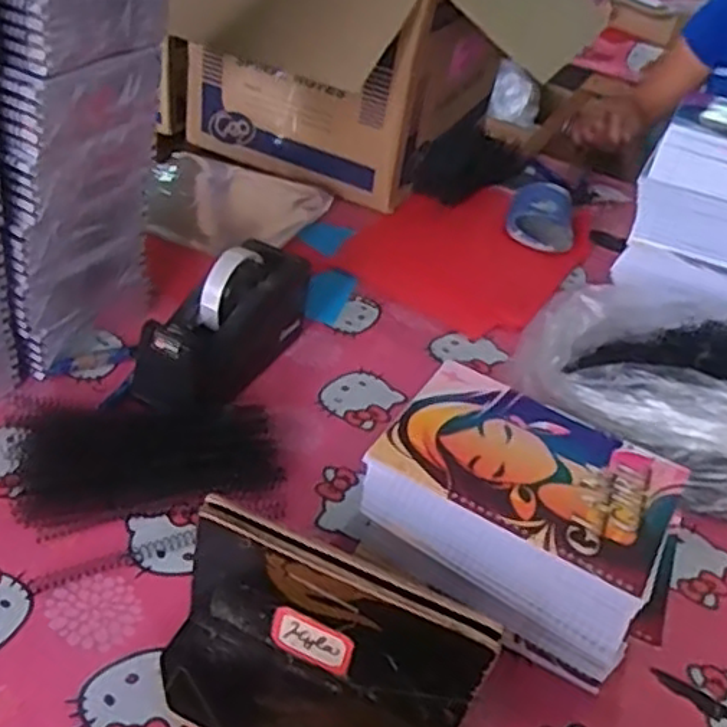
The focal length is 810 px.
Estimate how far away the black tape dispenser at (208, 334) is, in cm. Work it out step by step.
Edges: (144, 404), (302, 257)
Real span ≈ 20.4 cm
Span in the image = √((302 - 144)² + (404 - 257)²) = 216 px
Depth = focal length × real span / span in the image = 810 × 20.4 / 216 = 76.5 cm
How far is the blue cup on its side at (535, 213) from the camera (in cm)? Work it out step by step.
Edges: (542, 180), (542, 252)
Real span ≈ 9.5 cm
Span in the image = 252 - 180 = 72 px
Depth = focal length × real span / span in the image = 810 × 9.5 / 72 = 106.9 cm
